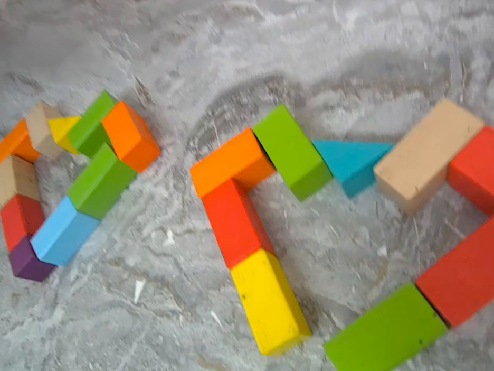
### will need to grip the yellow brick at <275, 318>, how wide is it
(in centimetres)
3.2

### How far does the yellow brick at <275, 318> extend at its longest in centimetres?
6.1

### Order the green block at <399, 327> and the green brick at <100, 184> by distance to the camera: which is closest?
green block

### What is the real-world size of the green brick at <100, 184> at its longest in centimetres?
6.0

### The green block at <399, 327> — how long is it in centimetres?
6.0

